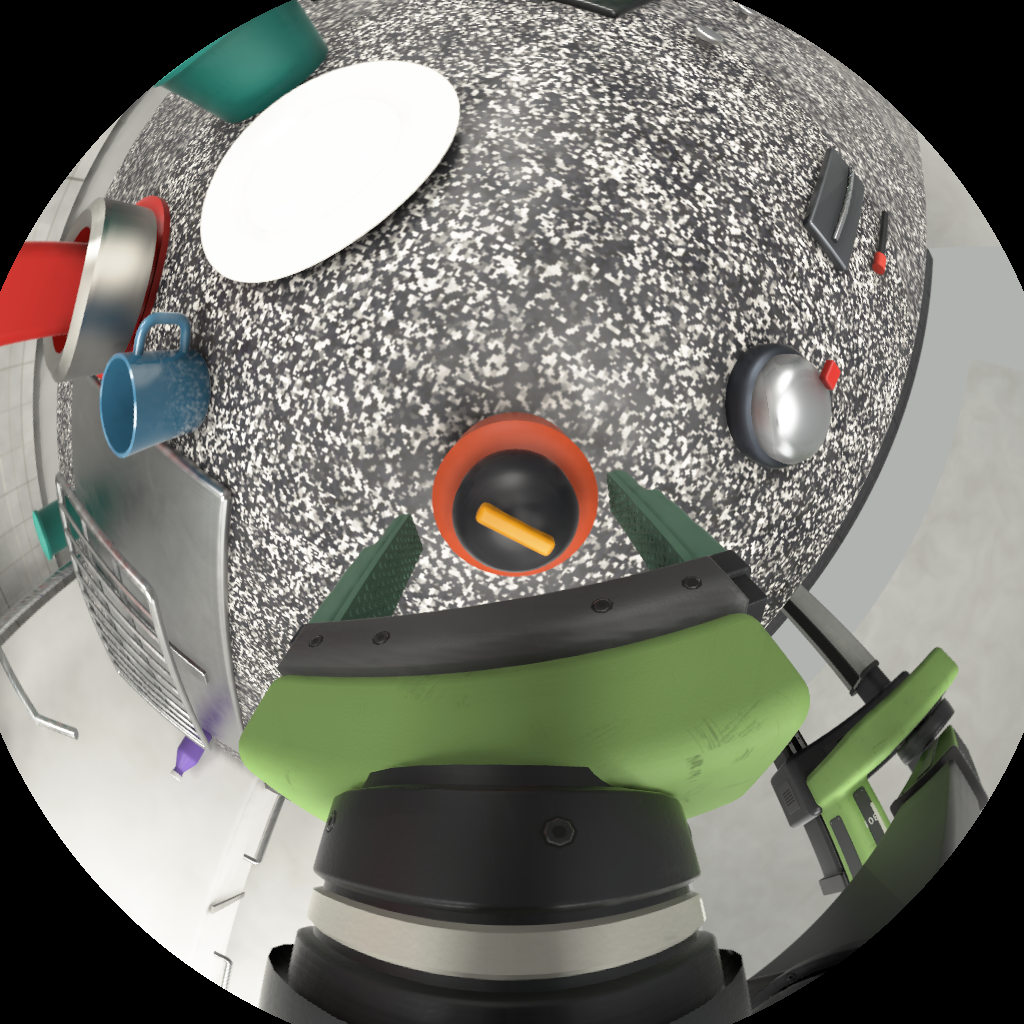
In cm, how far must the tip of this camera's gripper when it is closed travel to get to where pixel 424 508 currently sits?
10.4

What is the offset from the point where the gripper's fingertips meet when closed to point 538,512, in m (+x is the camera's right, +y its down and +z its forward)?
(0.014, 0.000, -0.014)

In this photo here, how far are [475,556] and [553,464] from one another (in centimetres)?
6.8

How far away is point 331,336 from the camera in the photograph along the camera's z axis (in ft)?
0.684

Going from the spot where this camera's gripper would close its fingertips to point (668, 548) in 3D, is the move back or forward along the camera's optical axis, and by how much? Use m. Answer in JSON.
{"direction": "back", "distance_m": 0.085}

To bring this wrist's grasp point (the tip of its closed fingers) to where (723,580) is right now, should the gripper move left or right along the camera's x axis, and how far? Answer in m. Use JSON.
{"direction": "right", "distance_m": 0.047}

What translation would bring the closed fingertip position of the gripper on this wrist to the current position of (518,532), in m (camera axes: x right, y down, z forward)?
(0.004, 0.010, -0.017)

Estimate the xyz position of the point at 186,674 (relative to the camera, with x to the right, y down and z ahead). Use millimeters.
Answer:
(-631, 315, 375)

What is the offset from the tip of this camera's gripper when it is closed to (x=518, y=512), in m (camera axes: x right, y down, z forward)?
(0.004, 0.000, -0.014)

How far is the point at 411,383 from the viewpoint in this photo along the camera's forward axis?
0.740 feet

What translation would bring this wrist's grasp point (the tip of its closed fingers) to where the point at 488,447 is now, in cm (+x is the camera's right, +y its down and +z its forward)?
(-1.3, -3.7, 0.3)

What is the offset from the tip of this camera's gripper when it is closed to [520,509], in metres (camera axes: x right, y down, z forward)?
(0.005, -0.002, -0.015)

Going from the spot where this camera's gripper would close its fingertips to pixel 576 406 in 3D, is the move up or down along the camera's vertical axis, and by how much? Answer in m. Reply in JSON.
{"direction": "up", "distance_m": 0.077}

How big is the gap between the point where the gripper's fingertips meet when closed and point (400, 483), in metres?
0.114

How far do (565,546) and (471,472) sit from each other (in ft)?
0.221

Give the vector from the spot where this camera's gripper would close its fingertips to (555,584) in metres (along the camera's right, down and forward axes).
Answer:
(0.039, 0.064, 0.105)

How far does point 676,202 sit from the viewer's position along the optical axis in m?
0.163

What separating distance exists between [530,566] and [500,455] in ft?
0.210

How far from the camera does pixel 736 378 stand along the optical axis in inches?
8.26

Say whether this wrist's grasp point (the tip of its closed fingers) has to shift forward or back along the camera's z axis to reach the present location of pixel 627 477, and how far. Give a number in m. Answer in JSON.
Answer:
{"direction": "back", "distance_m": 0.025}
